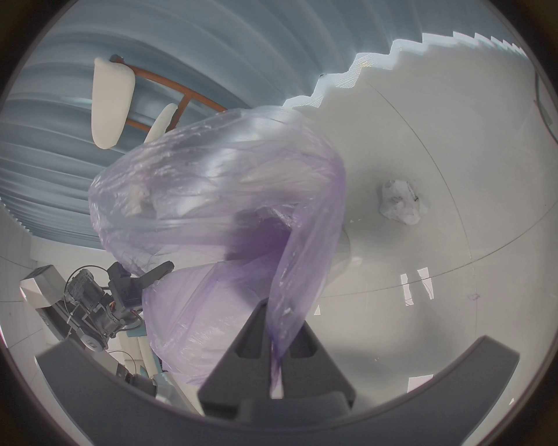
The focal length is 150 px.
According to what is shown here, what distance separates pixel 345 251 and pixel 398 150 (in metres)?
0.313

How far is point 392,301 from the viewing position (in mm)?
281

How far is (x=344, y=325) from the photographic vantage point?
13.37 inches

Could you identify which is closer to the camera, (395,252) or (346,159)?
(395,252)

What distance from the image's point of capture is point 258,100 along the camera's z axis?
0.521m

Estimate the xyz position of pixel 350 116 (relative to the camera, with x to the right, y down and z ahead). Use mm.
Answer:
(241, -363, 413)

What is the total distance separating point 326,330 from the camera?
0.366 meters

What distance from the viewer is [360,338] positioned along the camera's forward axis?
30.4cm

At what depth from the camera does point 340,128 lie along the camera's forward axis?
43.3 cm

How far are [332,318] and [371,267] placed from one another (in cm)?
17.9

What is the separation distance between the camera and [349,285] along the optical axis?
0.358m

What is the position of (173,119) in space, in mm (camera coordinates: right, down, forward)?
(-393, -388, 420)

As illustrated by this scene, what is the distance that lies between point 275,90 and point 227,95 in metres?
0.211

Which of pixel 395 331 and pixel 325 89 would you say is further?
pixel 325 89

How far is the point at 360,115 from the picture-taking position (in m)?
0.390

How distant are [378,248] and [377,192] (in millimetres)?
143

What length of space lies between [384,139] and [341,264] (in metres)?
0.375

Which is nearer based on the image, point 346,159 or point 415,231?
point 415,231

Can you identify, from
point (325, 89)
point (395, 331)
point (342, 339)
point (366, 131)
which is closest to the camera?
point (395, 331)

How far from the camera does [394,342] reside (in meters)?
0.250

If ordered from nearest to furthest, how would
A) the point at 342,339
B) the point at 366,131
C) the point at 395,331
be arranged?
the point at 395,331, the point at 342,339, the point at 366,131

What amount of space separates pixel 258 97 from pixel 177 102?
0.395 metres

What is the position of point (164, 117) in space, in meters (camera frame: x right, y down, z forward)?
(-0.329, -0.305, 0.311)
